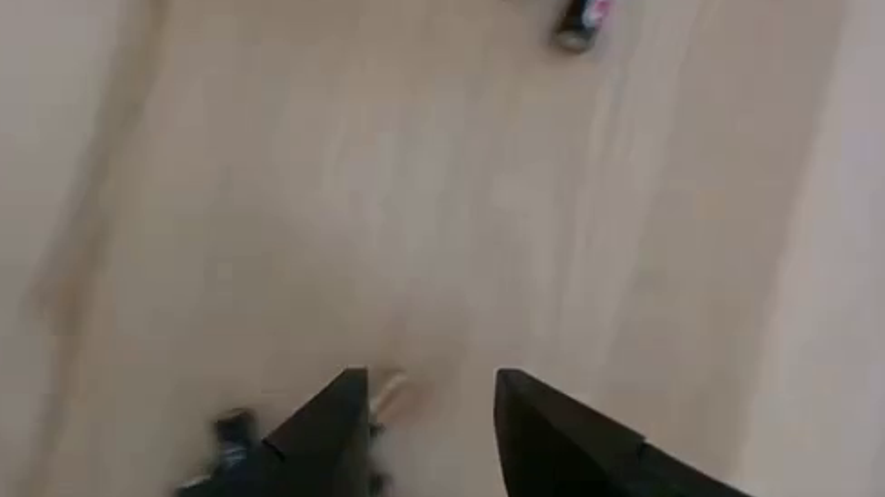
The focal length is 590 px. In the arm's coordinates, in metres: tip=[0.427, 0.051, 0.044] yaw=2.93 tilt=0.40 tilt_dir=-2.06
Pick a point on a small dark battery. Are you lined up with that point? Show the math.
Small dark battery: at (588, 9)
Going straight down, the gripper lands at: (400, 359)
Error right in the picture ~ 0.048 m
Error up in the picture ~ 0.093 m
Picture right, in the arm's axes = (cos(yaw), sin(yaw)) = (cos(2.93), sin(2.93)) = (-0.978, 0.210)
Picture up, in the arm's axes = (-sin(yaw), cos(yaw)) = (-0.210, -0.978)
Move = error right * picture right + error up * picture up = 0.048 * (-0.978, 0.210) + 0.093 * (-0.210, -0.978) = (-0.066, -0.081) m
Goal = tip + move = (0.427, 0.051) + (-0.066, -0.081) = (0.361, -0.030) m
Distance to move = sqrt((-0.066)**2 + (-0.081)**2) = 0.104 m
Lined up (within 0.02 m)? 0.104 >= 0.02, so no
